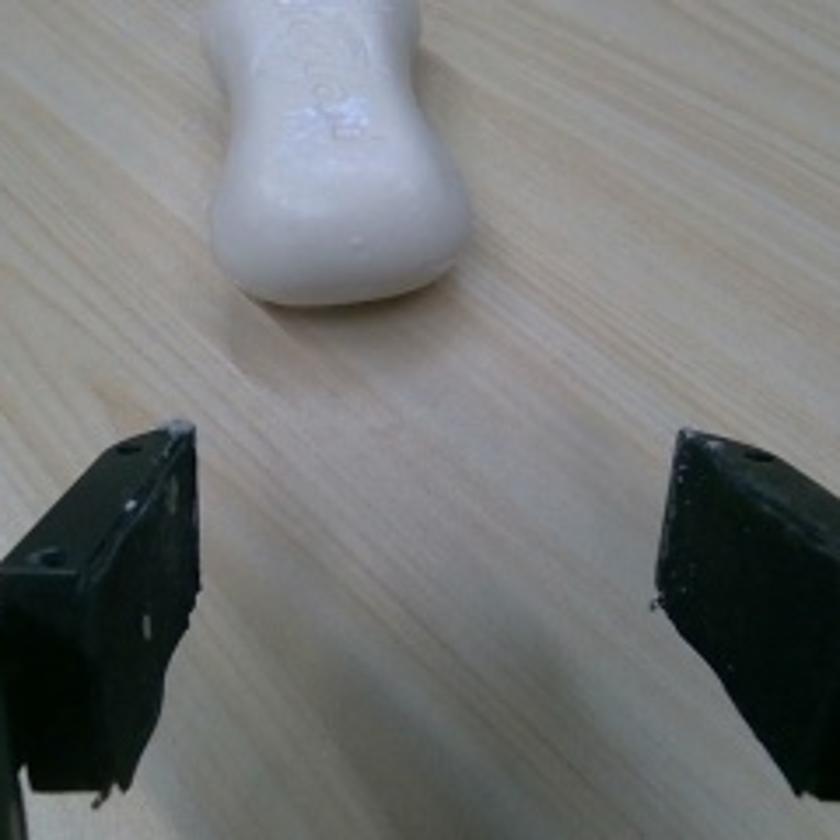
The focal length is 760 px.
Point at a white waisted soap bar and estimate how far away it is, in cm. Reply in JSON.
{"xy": [337, 201], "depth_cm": 13.6}
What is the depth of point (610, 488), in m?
0.140
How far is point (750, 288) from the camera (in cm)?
16.0
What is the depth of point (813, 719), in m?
0.071
